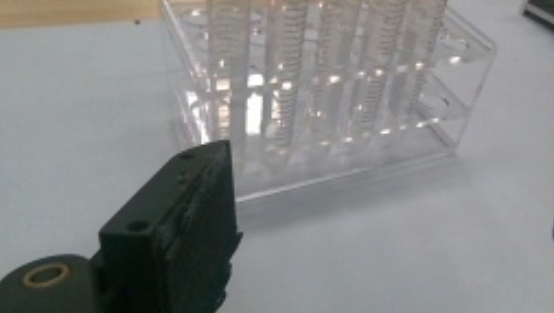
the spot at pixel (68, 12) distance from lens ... 42.2 cm
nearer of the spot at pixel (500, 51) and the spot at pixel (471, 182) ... the spot at pixel (471, 182)
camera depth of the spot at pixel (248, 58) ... 19.7 cm
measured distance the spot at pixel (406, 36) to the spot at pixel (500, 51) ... 21.2 cm
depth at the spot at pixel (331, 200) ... 24.8 cm
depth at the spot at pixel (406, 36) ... 21.9 cm
